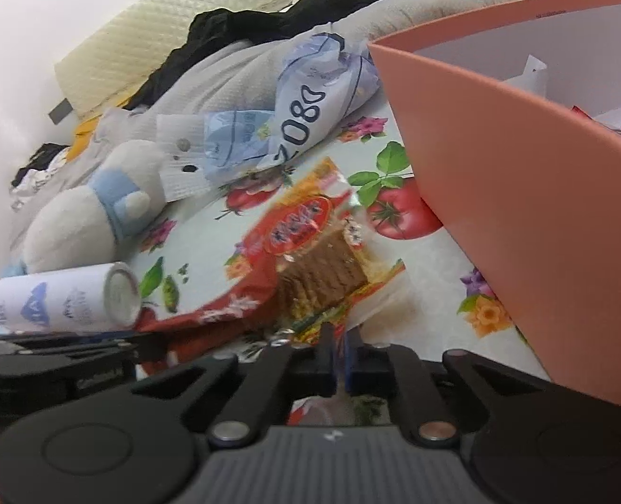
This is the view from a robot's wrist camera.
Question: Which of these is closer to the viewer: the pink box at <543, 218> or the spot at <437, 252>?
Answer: the pink box at <543, 218>

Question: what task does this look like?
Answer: Picking up or placing items around a box

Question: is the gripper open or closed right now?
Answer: It looks closed, with the fingers brought together in the middle.

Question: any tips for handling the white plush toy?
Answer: It's soft, so grip it around the body with light pressure and let it squash a bit.

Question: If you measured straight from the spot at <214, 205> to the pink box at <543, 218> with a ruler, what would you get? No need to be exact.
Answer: 33 cm

